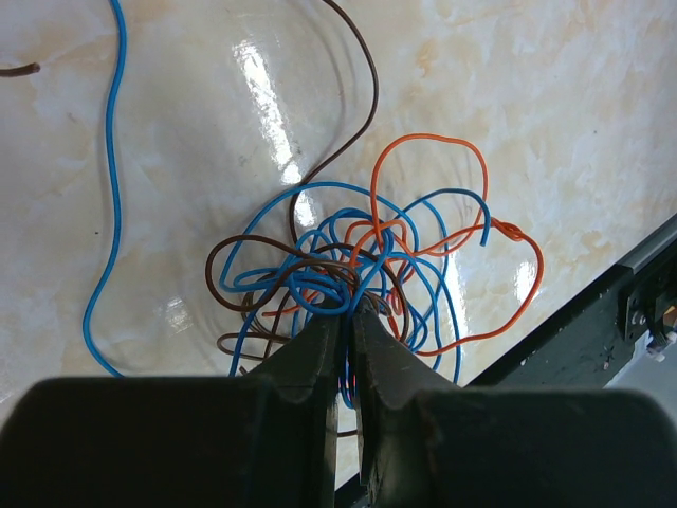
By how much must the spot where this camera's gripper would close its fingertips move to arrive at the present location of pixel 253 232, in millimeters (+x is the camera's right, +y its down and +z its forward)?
(-37, -28, 17)

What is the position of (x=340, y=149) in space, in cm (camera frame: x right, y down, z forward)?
(-0.2, -4.4, 17.4)

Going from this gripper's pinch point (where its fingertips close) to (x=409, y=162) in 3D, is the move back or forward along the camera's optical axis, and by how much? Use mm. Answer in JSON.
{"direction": "forward", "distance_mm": 48}

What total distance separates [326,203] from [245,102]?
0.053 meters

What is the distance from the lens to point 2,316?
129 millimetres

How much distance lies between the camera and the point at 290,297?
0.586ft

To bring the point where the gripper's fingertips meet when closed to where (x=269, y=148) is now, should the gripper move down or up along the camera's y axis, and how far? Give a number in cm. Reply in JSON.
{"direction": "up", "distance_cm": 6.0}

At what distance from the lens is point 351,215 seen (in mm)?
184

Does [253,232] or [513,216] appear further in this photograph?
[513,216]

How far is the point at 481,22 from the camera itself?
0.195 metres

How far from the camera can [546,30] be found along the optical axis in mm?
220

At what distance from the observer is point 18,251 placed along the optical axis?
12.6 cm

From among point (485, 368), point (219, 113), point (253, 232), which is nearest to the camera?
point (219, 113)

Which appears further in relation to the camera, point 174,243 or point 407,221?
point 407,221

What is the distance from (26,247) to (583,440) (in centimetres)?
15.2

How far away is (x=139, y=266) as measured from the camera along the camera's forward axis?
0.146 meters

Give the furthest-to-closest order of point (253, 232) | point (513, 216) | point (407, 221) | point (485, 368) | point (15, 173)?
point (485, 368), point (513, 216), point (407, 221), point (253, 232), point (15, 173)

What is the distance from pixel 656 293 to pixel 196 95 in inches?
16.72

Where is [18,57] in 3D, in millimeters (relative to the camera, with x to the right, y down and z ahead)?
(-90, -54, 113)

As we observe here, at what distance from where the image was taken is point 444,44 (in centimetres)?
18.7

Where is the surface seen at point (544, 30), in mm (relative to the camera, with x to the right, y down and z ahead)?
(107, -120, 219)

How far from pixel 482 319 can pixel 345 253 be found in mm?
140

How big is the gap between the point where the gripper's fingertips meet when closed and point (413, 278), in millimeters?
81

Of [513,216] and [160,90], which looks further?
[513,216]

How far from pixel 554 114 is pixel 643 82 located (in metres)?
0.101

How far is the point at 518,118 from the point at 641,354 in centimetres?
34.8

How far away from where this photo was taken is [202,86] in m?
0.140
